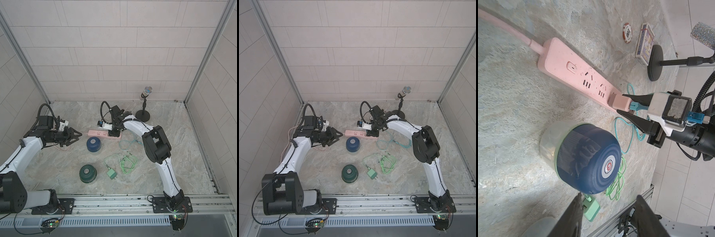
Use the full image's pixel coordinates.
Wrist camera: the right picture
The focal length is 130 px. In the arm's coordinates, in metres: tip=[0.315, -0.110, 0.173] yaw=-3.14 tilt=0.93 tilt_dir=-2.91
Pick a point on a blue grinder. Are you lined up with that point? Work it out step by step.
Blue grinder: pixel (587, 158)
Spot straight below the gripper: (520, 142)
Error right in the image ≈ 0.029 m
Error up in the image ≈ -0.001 m
Image right, in the arm's axes = (cos(yaw), sin(yaw)) = (cos(-3.14), sin(-3.14)) = (-1.000, -0.002)
Image up, in the arm's axes = (-sin(yaw), cos(yaw)) = (0.002, -1.000)
Move = error right × image right + error up × image up = 0.029 × (-1.000, -0.002) + (-0.001) × (0.002, -1.000) = (-0.029, 0.001) m
Goal = tip + move = (0.315, -0.110) + (-0.029, 0.001) = (0.286, -0.109) m
Distance to move = √((-0.029)² + 0.001²) = 0.029 m
Lined up (within 0.02 m)? 0.029 ≥ 0.02, so no
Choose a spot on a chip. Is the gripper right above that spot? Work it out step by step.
Chip: pixel (627, 32)
Spot straight below the gripper: (520, 142)
Error right in the image ≈ 0.262 m
Error up in the image ≈ 0.187 m
Image right, in the arm's axes = (cos(yaw), sin(yaw)) = (cos(-3.14), sin(-3.14)) = (-1.000, -0.002)
Image up, in the arm's axes = (-sin(yaw), cos(yaw)) = (0.002, -1.000)
Move = error right × image right + error up × image up = 0.262 × (-1.000, -0.002) + 0.187 × (0.002, -1.000) = (-0.262, -0.188) m
Goal = tip + move = (0.315, -0.110) + (-0.262, -0.188) = (0.053, -0.298) m
Distance to move = √((-0.262)² + (-0.188)²) = 0.322 m
Lined up (within 0.02 m)? 0.322 ≥ 0.02, so no
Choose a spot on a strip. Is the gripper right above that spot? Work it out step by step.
Strip: pixel (573, 69)
Spot straight below the gripper: (520, 142)
Error right in the image ≈ 0.075 m
Error up in the image ≈ 0.093 m
Image right, in the arm's axes = (cos(yaw), sin(yaw)) = (cos(-3.14), sin(-3.14)) = (-1.000, -0.002)
Image up, in the arm's axes = (-sin(yaw), cos(yaw)) = (0.002, -1.000)
Move = error right × image right + error up × image up = 0.075 × (-1.000, -0.002) + 0.093 × (0.002, -1.000) = (-0.075, -0.093) m
Goal = tip + move = (0.315, -0.110) + (-0.075, -0.093) = (0.240, -0.203) m
Distance to move = √((-0.075)² + (-0.093)²) = 0.119 m
Lined up (within 0.02 m)? 0.119 ≥ 0.02, so no
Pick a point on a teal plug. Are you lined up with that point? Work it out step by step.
Teal plug: pixel (636, 106)
Spot straight below the gripper: (520, 142)
Error right in the image ≈ 0.191 m
Error up in the image ≈ 0.030 m
Image right, in the arm's axes = (cos(yaw), sin(yaw)) = (cos(-3.14), sin(-3.14)) = (-1.000, -0.002)
Image up, in the arm's axes = (-sin(yaw), cos(yaw)) = (0.002, -1.000)
Move = error right × image right + error up × image up = 0.191 × (-1.000, -0.002) + 0.030 × (0.002, -1.000) = (-0.191, -0.030) m
Goal = tip + move = (0.315, -0.110) + (-0.191, -0.030) = (0.124, -0.140) m
Distance to move = √((-0.191)² + (-0.030)²) = 0.193 m
Lined up (within 0.02 m)? 0.193 ≥ 0.02, so no
